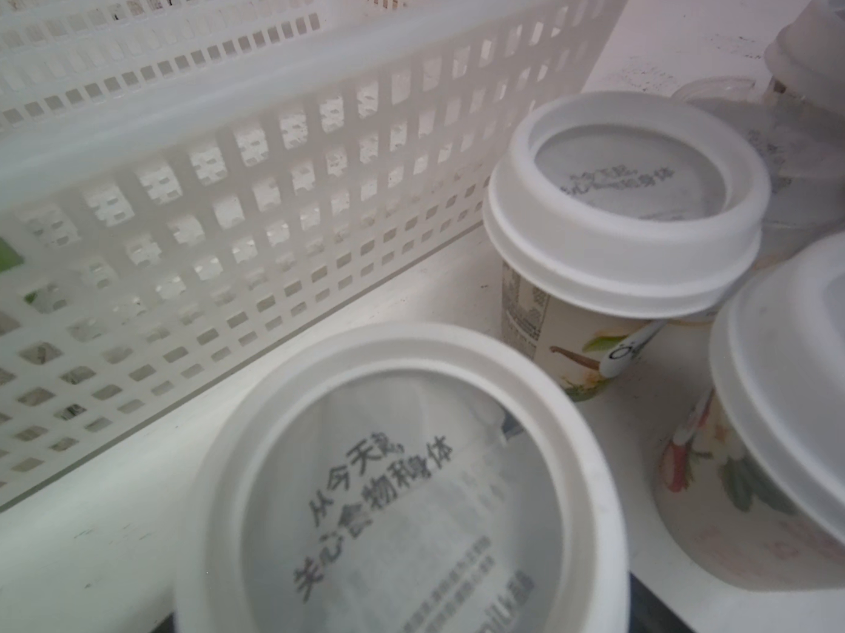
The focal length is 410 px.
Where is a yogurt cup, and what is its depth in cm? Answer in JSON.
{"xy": [629, 195], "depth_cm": 11.4}
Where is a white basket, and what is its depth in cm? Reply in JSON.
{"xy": [196, 215], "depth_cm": 10.0}
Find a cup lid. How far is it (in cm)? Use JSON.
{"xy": [839, 379], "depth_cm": 6.8}
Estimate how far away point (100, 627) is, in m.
0.119
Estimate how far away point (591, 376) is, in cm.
13.7
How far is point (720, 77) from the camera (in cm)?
29.8
